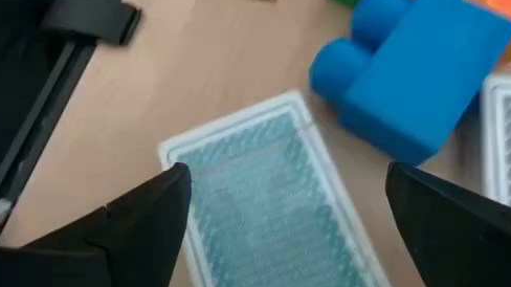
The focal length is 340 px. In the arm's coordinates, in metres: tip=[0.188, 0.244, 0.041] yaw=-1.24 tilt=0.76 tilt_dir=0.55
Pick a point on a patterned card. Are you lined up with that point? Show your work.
Patterned card: pixel (269, 194)
Where the gripper would land if lowered vertically: (299, 196)
Gap right in the picture ≈ -0.012 m
Gap up in the picture ≈ 0.001 m
Picture right, in the arm's axes = (cos(yaw), sin(yaw)) = (cos(-1.24), sin(-1.24)) = (0.325, -0.946)
Picture up, in the arm's axes = (-sin(yaw), cos(yaw)) = (0.946, 0.325)
Move = gap right × picture right + gap up × picture up = -0.012 × (0.325, -0.946) + 0.001 × (0.946, 0.325) = (-0.003, 0.012) m
New position = tip + move = (0.188, 0.244) + (-0.003, 0.012) = (0.185, 0.256) m
Distance to move = √((-0.003)² + 0.012²) = 0.012 m
Lined up (within 0.02 m)? 0.012 < 0.02, so yes
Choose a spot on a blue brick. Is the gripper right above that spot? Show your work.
Blue brick: pixel (416, 69)
Where the gripper would land if lowered vertically: (299, 196)
Gap right in the picture ≈ 0.049 m
Gap up in the picture ≈ 0.042 m
Picture right, in the arm's axes = (cos(yaw), sin(yaw)) = (cos(-1.24), sin(-1.24)) = (0.325, -0.946)
Picture up, in the arm's axes = (-sin(yaw), cos(yaw)) = (0.946, 0.325)
Move = gap right × picture right + gap up × picture up = 0.049 × (0.325, -0.946) + 0.042 × (0.946, 0.325) = (0.056, -0.033) m
New position = tip + move = (0.188, 0.244) + (0.056, -0.033) = (0.244, 0.211) m
Distance to move = √(0.056² + (-0.033)²) = 0.065 m
Lined up (within 0.02 m)? 0.065 ≥ 0.02, so no
